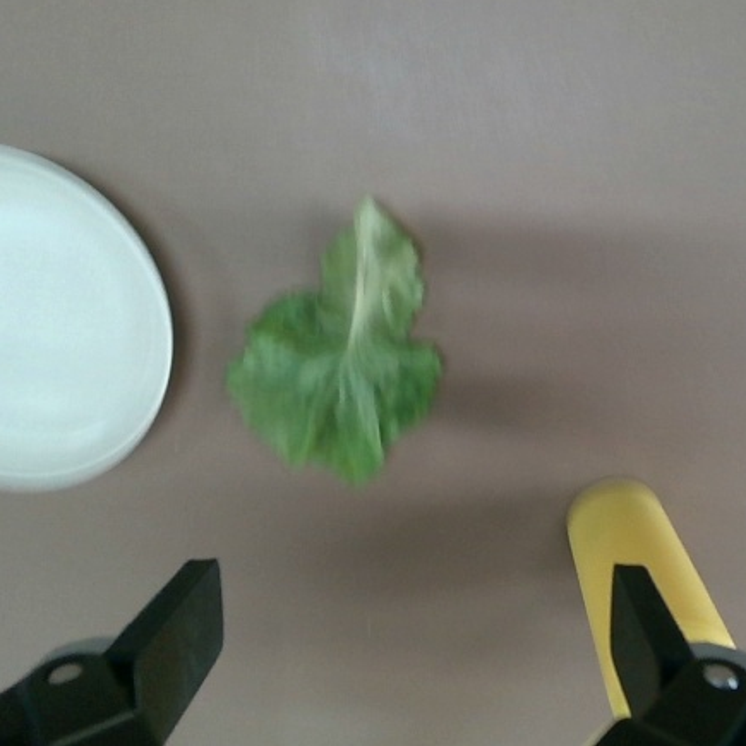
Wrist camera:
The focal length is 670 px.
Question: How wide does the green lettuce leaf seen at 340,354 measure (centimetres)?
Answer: I'd say 14 cm.

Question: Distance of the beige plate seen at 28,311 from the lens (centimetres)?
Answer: It's roughly 39 cm from the lens.

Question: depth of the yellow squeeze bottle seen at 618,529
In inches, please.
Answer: Maybe 15 in.

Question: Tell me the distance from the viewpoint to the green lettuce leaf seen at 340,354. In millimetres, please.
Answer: I'd estimate 400 mm.

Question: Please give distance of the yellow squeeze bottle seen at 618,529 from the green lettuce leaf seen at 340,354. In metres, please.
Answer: approx 0.19 m

